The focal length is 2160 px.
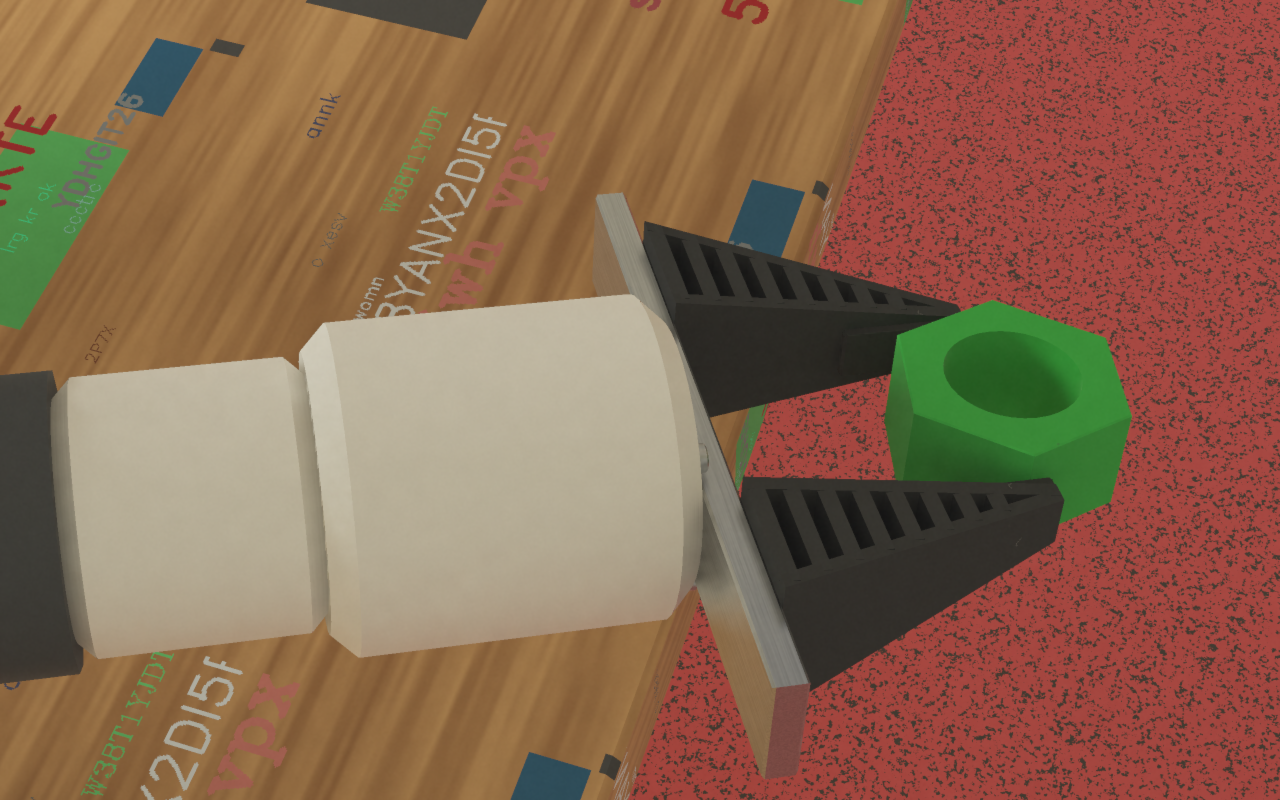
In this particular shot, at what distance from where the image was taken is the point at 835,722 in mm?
1181

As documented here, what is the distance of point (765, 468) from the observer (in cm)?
127.6

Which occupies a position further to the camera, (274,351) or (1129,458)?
(1129,458)

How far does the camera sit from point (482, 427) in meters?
0.344

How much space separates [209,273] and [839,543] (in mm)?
259

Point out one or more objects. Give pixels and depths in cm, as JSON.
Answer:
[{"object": "nut", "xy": [1014, 383], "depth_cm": 40.0}]

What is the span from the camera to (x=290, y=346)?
54.0 cm

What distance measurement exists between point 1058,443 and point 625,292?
0.085m

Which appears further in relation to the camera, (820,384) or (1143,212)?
(1143,212)

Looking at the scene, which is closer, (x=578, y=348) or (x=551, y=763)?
(x=578, y=348)

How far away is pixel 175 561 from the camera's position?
339mm

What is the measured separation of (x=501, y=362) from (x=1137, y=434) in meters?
0.988

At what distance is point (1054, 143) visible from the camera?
4.647 ft

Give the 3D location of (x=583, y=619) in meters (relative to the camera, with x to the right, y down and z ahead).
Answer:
(-0.009, 0.037, 0.362)

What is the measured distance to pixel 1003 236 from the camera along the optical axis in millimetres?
1373

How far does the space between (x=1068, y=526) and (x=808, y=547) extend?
3.071 ft

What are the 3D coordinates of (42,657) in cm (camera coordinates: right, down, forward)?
(-9.5, 4.1, 34.2)

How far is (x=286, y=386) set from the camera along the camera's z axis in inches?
13.79
